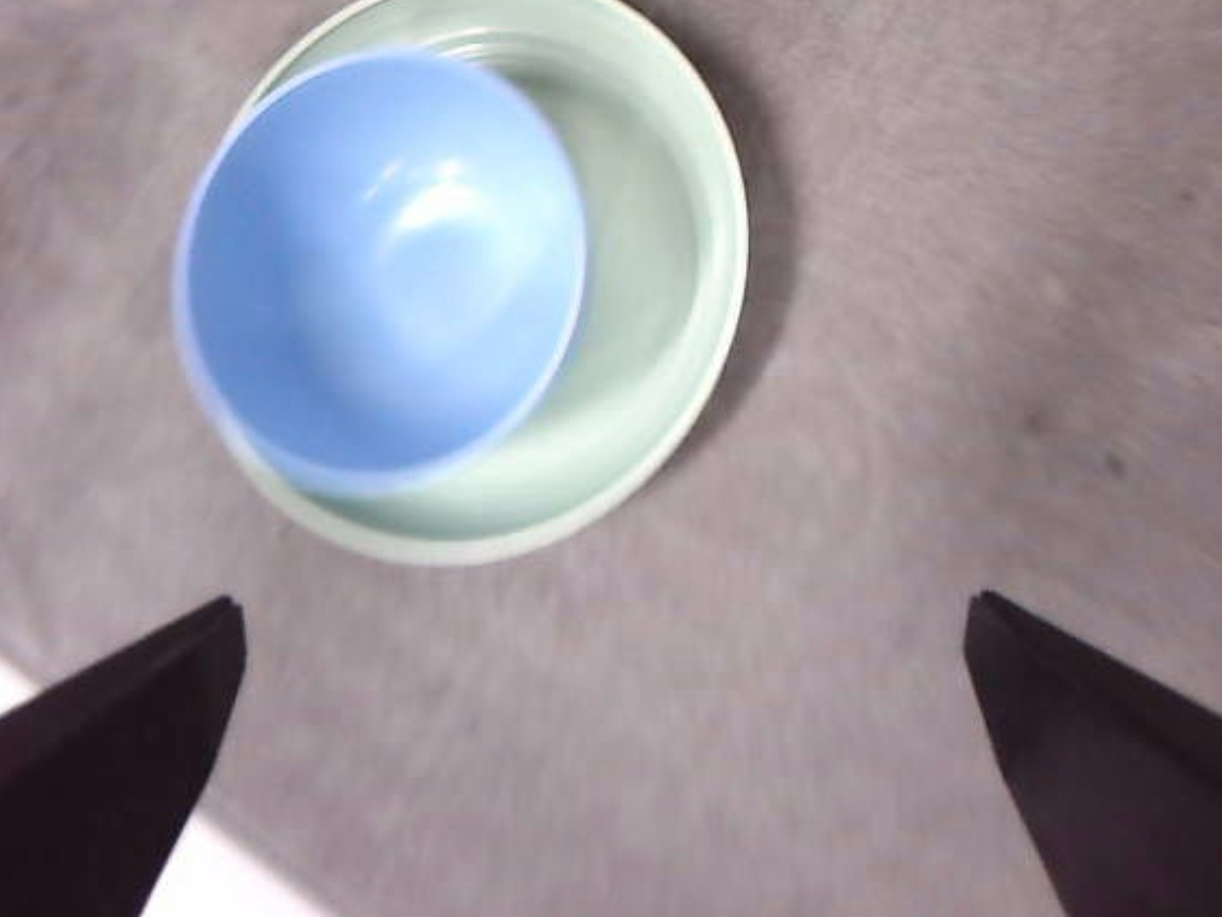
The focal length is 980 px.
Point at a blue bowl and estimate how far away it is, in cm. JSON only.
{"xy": [380, 263], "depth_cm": 34.6}
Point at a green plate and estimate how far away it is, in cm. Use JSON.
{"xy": [642, 129], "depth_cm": 32.4}
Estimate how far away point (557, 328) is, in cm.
31.6
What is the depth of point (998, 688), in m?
0.113
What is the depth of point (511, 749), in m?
0.325
